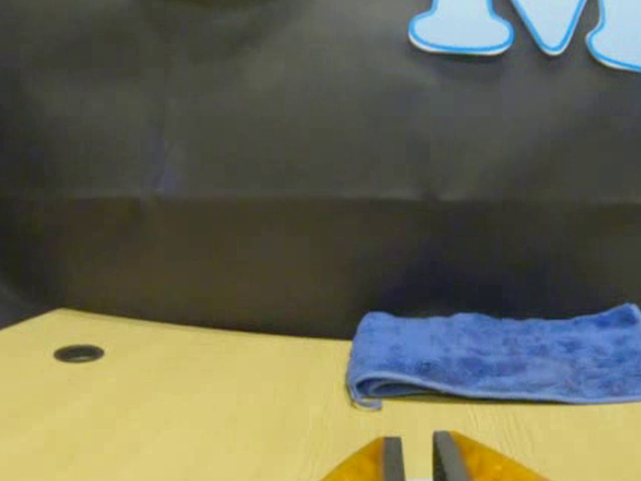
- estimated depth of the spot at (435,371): 0.38 m
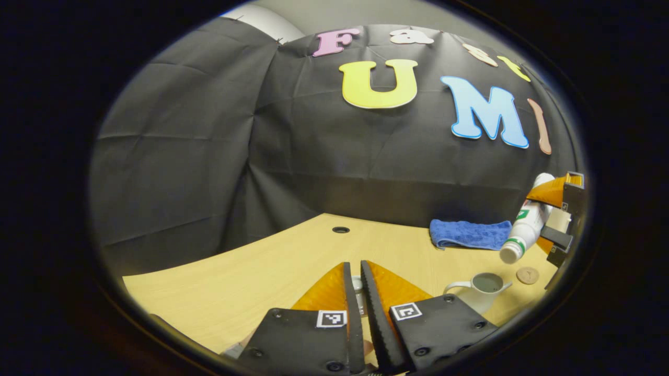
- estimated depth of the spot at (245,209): 0.76 m
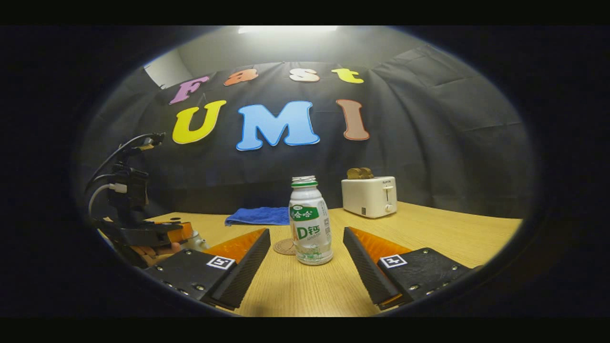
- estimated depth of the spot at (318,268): 0.22 m
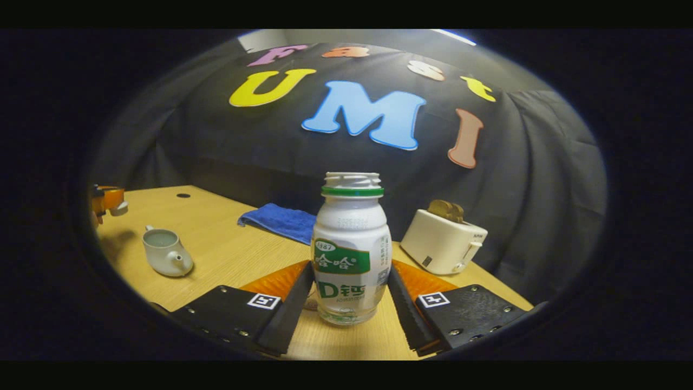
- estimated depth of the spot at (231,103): 0.44 m
